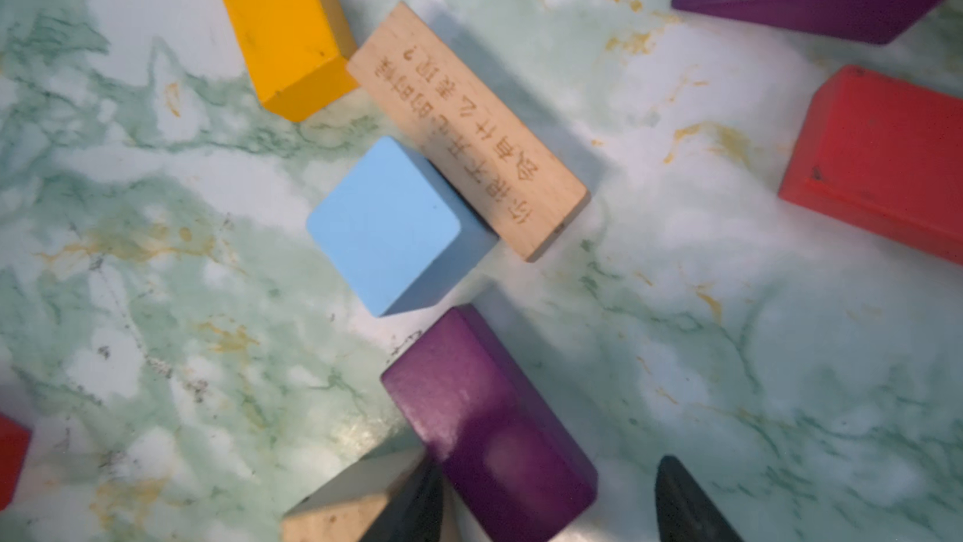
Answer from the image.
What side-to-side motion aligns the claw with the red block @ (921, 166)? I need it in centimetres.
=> 9.0 to the right
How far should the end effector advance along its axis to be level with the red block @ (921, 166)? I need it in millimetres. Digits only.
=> 30
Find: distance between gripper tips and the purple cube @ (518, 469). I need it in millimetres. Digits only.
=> 10
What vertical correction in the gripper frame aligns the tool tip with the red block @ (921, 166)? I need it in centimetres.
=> 6.4 up
